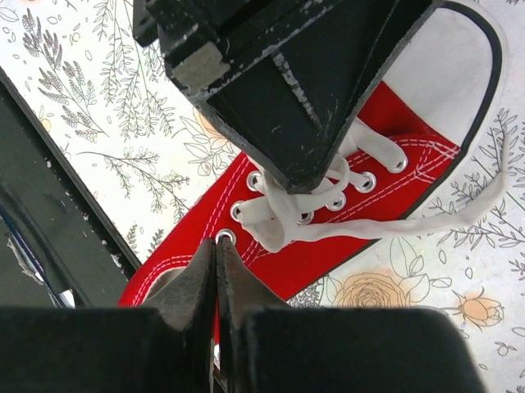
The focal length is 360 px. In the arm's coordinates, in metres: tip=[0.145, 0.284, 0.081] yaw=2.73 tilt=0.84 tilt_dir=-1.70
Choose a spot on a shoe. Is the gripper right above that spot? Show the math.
Shoe: at (296, 233)
Going straight down, the gripper lands at: (254, 220)
Gap right in the image: about 0.031 m
Gap up in the image: about 0.002 m
Image right, in the arm's axes = (cos(yaw), sin(yaw)) = (cos(2.73), sin(2.73)) = (-0.916, 0.400)
Image up, in the arm's axes = (-sin(yaw), cos(yaw)) = (-0.400, -0.916)
Move = gap right * image right + gap up * image up = 0.031 * (-0.916, 0.400) + 0.002 * (-0.400, -0.916) = (-0.029, 0.011) m
Goal = tip + move = (0.145, 0.284) + (-0.029, 0.011) = (0.116, 0.295) m
Distance to move = sqrt((-0.029)^2 + 0.011^2) = 0.031 m
Lined up (within 0.02 m)? 0.031 >= 0.02, so no
